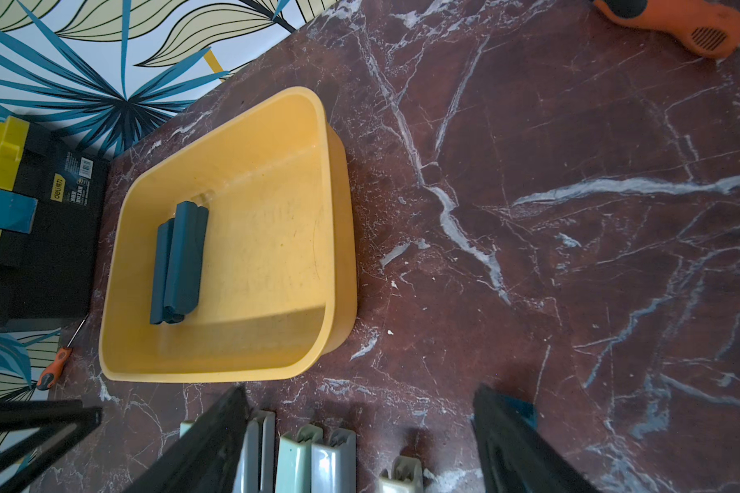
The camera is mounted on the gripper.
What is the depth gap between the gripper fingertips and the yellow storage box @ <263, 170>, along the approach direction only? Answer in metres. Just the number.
0.306
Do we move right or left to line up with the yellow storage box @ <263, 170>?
left
